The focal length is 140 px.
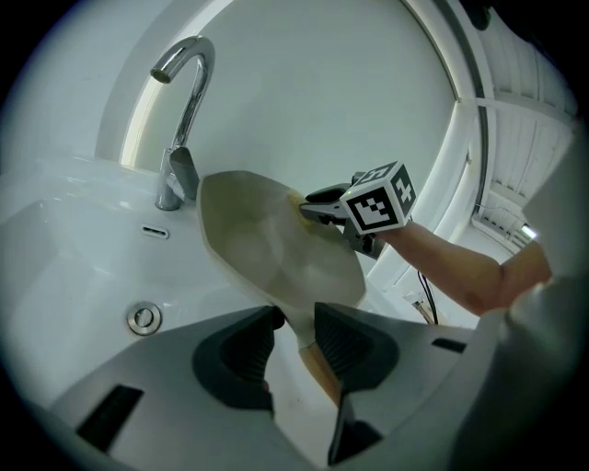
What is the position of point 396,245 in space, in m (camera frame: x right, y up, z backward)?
(0.164, -0.016, -0.194)

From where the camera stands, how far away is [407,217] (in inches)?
5.58

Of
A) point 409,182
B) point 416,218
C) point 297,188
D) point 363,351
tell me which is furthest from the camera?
point 416,218

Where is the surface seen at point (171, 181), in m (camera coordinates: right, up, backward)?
(-0.202, 0.089, -0.177)

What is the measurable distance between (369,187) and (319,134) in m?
0.410

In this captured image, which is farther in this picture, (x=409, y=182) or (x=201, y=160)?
(x=201, y=160)

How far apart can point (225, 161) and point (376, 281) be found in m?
1.291

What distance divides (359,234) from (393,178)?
9.2 centimetres

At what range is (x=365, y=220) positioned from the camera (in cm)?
17.1

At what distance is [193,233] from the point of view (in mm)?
233

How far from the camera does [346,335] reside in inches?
2.43

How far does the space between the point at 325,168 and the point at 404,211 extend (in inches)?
16.56

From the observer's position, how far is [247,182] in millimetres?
261

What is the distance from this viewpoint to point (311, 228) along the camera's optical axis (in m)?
0.308

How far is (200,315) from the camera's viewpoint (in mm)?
205

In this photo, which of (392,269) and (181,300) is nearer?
(181,300)

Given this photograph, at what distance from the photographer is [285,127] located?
14.83 inches

